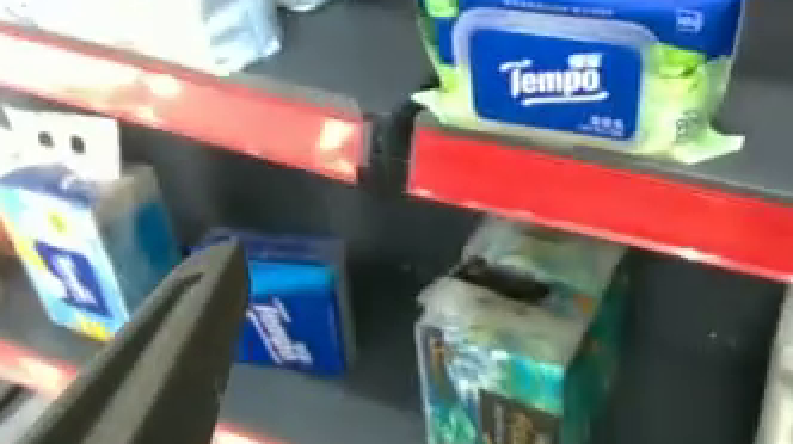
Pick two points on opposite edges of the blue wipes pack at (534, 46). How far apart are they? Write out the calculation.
Actual size ≈ 16.6 cm
Opposite edges: (424, 38), (731, 61)
Size in the image = √((731 − 424)² + (61 − 38)²) = 308 px
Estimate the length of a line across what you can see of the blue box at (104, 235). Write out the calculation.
Actual size ≈ 16.0 cm
Opposite edges: (26, 269), (164, 209)
Size in the image = √((164 − 26)² + (269 − 209)²) = 150 px
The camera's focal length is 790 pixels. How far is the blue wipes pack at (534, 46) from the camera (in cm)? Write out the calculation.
Distance from the camera = focal length × actual size / size in the image = 790 × 16.6 / 308 = 42.6 cm
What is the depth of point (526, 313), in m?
0.627
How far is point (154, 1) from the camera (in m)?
0.482
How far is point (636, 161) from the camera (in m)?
0.435
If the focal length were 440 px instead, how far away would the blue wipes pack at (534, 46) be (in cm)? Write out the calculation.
Distance from the camera = focal length × actual size / size in the image = 440 × 16.6 / 308 = 23.7 cm
